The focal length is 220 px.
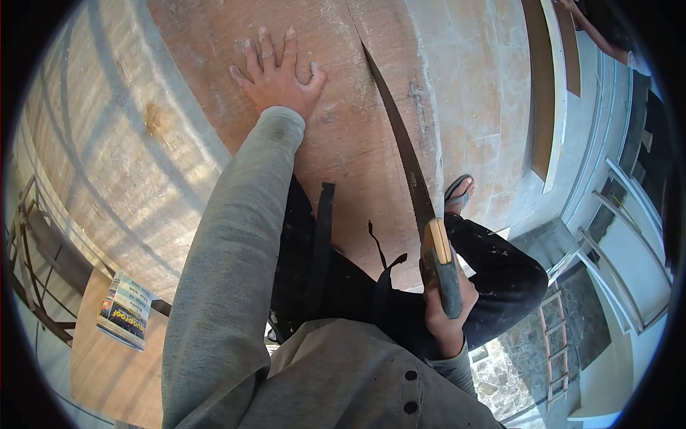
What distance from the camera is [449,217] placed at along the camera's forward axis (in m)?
0.650

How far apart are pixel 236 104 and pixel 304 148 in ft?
0.504

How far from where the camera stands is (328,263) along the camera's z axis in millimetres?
320

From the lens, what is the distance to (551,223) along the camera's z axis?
122.6 centimetres

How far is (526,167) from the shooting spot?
817 millimetres

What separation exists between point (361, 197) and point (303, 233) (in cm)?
20.4

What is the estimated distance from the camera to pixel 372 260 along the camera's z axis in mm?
678

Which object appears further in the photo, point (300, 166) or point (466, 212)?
point (466, 212)

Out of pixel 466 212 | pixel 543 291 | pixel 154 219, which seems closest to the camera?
pixel 543 291

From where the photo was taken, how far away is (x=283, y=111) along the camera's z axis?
0.295m

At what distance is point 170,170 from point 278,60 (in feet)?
1.150

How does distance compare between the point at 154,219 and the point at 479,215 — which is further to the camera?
the point at 479,215

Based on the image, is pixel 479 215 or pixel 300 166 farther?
pixel 479 215

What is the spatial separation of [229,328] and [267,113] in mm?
293

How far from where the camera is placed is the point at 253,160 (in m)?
0.247

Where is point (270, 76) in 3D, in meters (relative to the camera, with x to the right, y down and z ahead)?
(-0.106, -0.208, 0.262)

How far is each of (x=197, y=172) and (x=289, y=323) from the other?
1.232ft

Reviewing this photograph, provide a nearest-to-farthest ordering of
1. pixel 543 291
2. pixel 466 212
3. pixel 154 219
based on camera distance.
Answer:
pixel 543 291 → pixel 154 219 → pixel 466 212

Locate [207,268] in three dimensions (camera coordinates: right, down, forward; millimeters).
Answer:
(-114, 43, 158)

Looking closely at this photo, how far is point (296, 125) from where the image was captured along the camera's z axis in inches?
11.99

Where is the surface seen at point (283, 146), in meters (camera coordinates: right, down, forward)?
(-0.078, -0.094, 0.272)

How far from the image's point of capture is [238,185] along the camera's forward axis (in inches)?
8.48

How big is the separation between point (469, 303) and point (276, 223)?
27.0 centimetres
